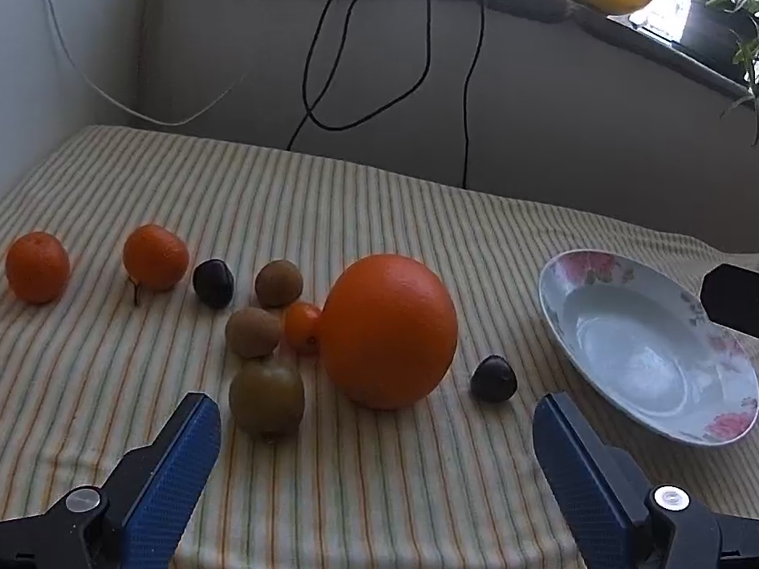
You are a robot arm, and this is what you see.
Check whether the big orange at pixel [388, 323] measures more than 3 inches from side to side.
nope

